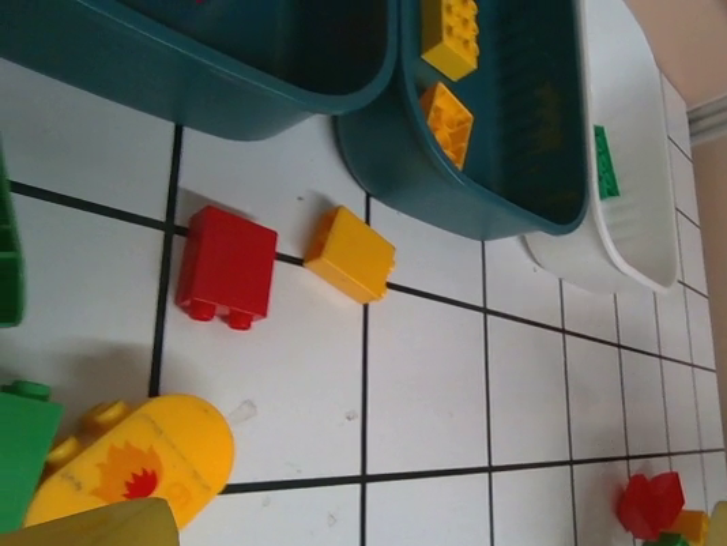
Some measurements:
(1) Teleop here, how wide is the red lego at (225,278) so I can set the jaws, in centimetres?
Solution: Around 3.4 cm.
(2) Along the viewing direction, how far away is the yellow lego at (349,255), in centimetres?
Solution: Around 25.4 cm.
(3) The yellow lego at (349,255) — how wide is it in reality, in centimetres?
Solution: Around 4.1 cm.
